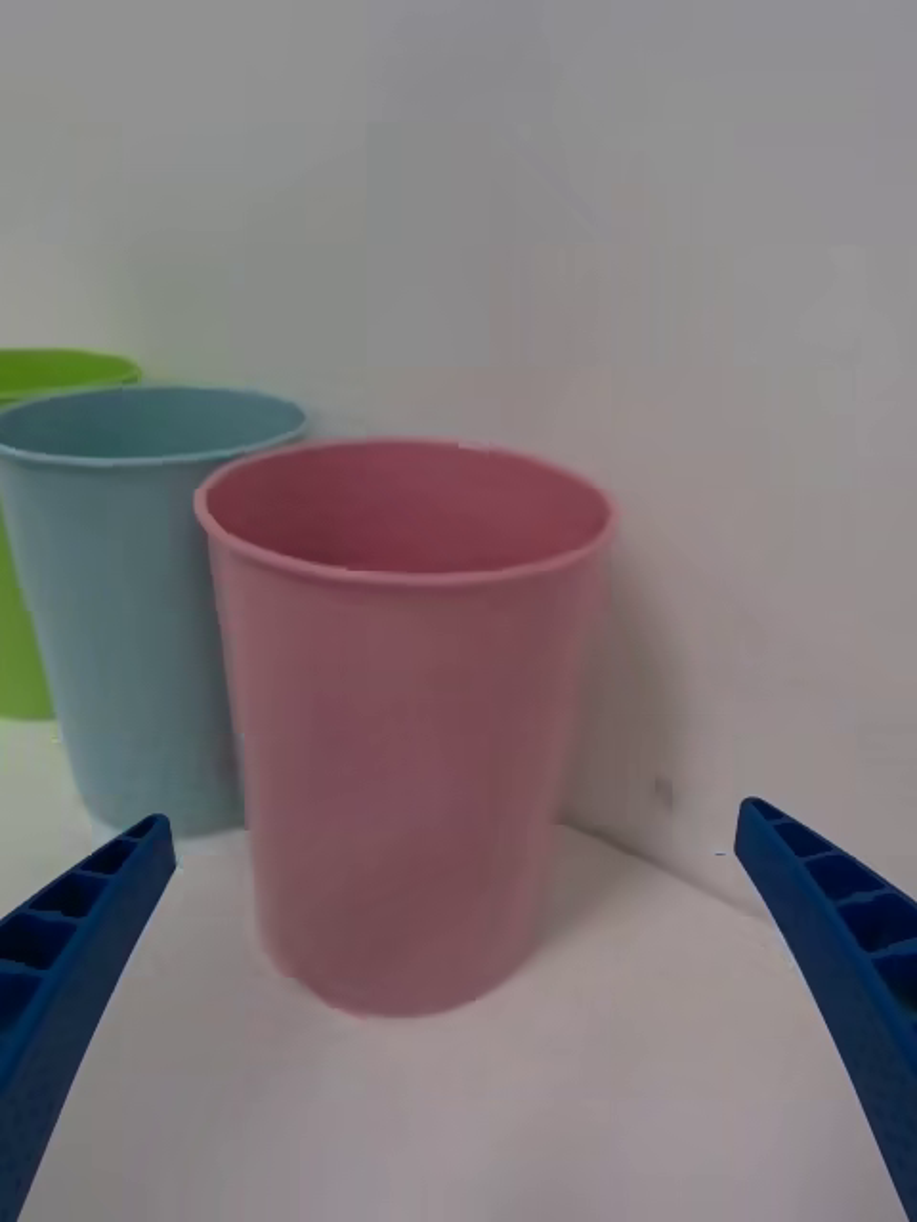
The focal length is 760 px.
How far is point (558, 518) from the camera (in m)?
0.34
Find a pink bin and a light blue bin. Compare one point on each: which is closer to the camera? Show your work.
Pink bin: pixel (402, 673), depth: about 25.1 cm
Light blue bin: pixel (109, 554), depth: about 33.8 cm
Comparison: 25.1 < 33.8
Answer: pink bin
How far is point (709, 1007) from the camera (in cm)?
34.9
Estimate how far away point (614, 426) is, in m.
0.35
